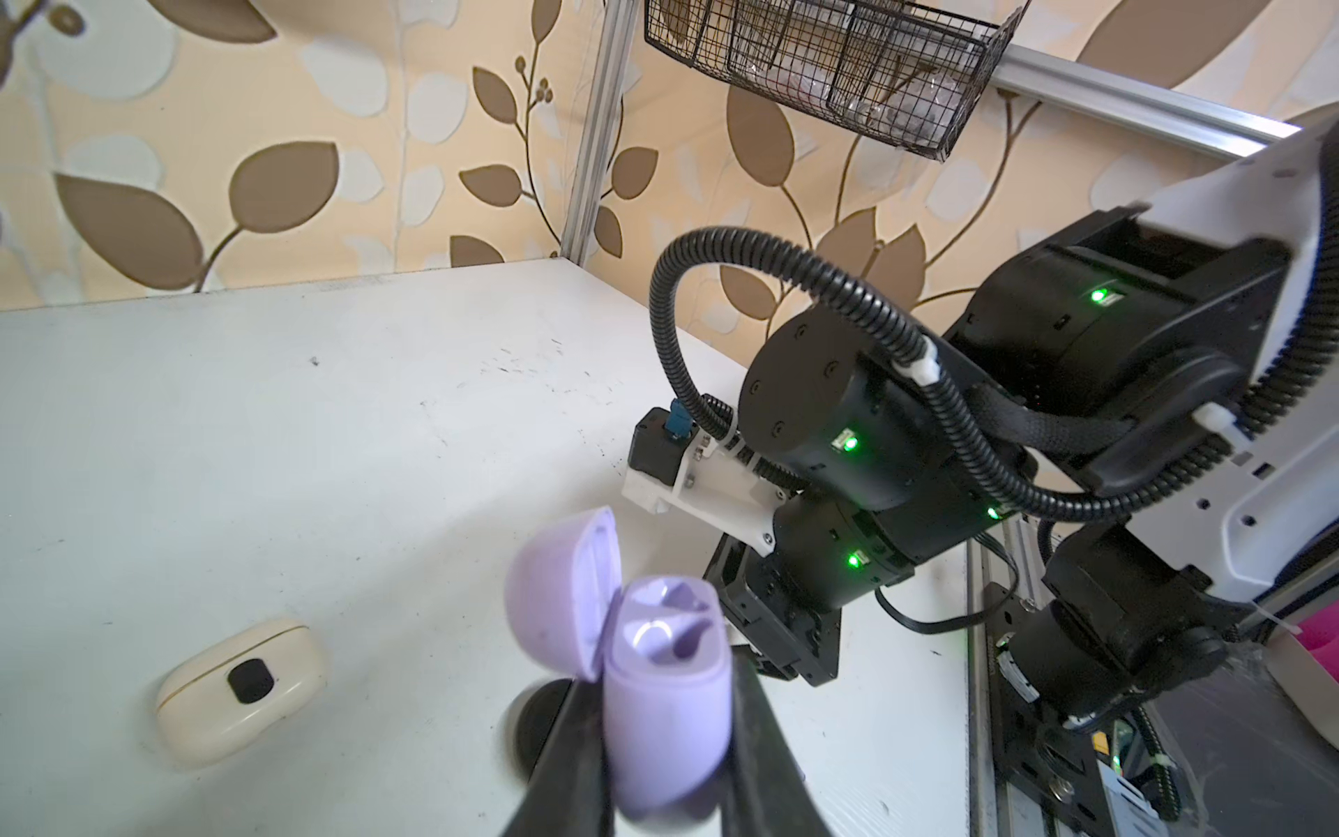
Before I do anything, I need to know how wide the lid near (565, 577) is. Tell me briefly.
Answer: About 1.9 cm across.
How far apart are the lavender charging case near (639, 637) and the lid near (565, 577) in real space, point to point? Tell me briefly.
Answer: Just about 1.5 cm.
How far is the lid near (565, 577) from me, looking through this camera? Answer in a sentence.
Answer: That's 7.6 cm.
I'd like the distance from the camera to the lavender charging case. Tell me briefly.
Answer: Roughly 7.5 cm from the viewpoint.
